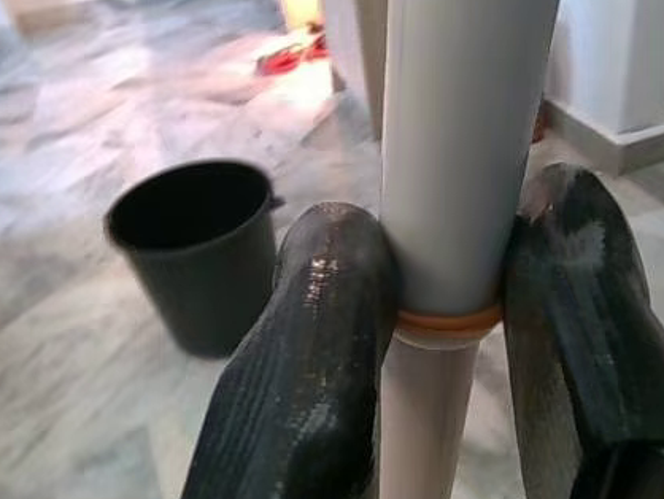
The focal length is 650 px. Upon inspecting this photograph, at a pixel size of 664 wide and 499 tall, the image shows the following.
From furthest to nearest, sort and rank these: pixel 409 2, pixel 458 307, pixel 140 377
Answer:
1. pixel 140 377
2. pixel 458 307
3. pixel 409 2

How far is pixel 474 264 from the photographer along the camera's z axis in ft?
0.298

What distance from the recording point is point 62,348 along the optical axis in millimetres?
1309

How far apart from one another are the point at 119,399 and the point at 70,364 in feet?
0.504

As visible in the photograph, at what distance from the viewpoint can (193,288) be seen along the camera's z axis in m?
1.075

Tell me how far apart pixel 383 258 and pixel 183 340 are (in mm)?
1150

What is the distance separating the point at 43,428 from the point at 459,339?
120.7 cm

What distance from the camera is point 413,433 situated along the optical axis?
12.0cm

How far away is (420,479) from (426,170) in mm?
70

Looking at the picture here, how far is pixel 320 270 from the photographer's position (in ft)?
0.262

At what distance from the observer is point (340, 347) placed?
67 millimetres

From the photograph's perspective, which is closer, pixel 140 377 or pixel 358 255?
pixel 358 255

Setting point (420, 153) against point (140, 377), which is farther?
point (140, 377)

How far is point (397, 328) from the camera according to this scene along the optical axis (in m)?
0.097

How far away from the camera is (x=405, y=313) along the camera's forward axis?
0.318ft

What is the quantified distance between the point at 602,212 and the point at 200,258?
3.187 ft

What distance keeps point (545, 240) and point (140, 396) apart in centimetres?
118.0

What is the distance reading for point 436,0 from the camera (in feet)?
0.235

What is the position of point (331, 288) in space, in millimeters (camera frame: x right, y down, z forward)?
(0, 4, 76)

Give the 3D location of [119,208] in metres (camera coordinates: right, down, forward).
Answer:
(-0.369, -0.073, 1.165)

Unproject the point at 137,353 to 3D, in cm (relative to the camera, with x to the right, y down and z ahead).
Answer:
(-36.2, 19.2, 126.7)

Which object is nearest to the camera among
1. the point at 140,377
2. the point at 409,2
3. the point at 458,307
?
the point at 409,2
